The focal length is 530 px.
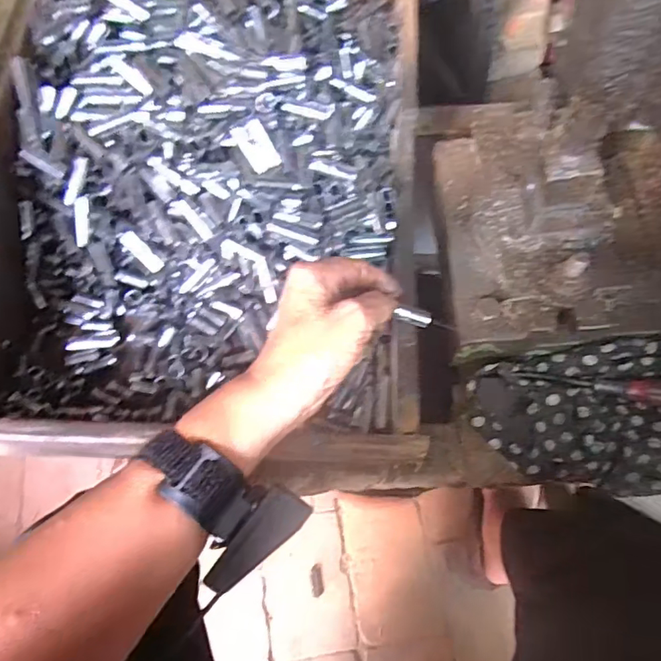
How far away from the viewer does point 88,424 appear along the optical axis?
0.401 meters

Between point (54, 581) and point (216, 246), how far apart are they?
0.286m

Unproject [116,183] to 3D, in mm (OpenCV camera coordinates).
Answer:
(-175, -116, 455)

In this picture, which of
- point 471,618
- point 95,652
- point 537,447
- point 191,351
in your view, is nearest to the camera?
point 95,652

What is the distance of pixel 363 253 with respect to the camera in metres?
0.459

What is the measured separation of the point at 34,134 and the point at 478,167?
0.367 m

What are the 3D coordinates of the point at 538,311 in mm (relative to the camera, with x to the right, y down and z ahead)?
(163, -12, 418)

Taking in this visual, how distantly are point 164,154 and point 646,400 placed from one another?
428 mm

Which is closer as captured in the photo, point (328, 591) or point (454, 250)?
point (454, 250)

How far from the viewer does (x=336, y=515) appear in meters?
0.749

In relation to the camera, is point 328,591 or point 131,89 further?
point 328,591

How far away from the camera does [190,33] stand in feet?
1.544

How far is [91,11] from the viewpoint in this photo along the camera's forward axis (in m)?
0.478

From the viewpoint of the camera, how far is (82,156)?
0.454 metres

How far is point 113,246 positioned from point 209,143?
118 millimetres

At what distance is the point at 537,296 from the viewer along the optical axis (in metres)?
0.407

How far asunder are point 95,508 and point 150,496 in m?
0.027

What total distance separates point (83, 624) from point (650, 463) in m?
0.395

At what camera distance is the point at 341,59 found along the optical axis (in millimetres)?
495

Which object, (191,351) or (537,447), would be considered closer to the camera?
(537,447)

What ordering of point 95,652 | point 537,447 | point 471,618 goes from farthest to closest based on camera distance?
point 471,618
point 537,447
point 95,652

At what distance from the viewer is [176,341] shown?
1.474ft

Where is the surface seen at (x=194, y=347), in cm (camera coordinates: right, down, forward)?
(-11.2, 1.7, 44.1)
